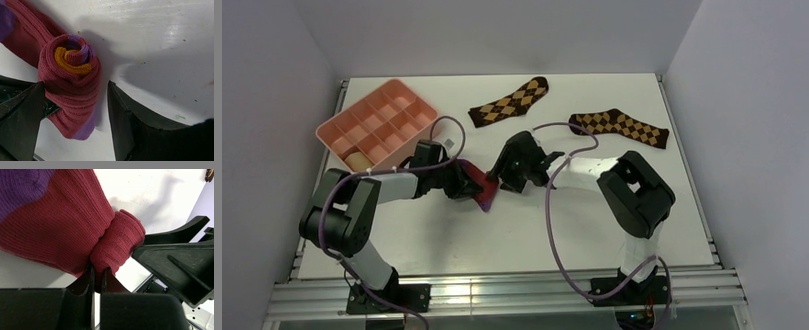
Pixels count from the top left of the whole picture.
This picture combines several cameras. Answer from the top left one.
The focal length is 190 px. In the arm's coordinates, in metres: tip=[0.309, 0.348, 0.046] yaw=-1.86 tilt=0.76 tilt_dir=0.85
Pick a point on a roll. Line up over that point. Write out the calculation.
Roll: pixel (71, 69)
Going straight down, the gripper lands at: (75, 87)
Gap right in the picture: about -0.003 m
Gap up in the picture: about 0.016 m
Picture right, in the arm's axes = (cos(yaw), sin(yaw)) = (cos(-1.86), sin(-1.86)) = (-0.285, -0.958)
Picture up, in the arm's axes = (-sin(yaw), cos(yaw)) = (0.958, -0.285)
Move = gap right * picture right + gap up * picture up = -0.003 * (-0.285, -0.958) + 0.016 * (0.958, -0.285) = (0.016, -0.002) m
Goal = tip + move = (0.309, 0.348) + (0.016, -0.002) = (0.325, 0.346) m
Distance to move = sqrt(0.016^2 + (-0.002)^2) = 0.016 m
Already lined up (within 0.02 m)? 0.016 < 0.02, so yes
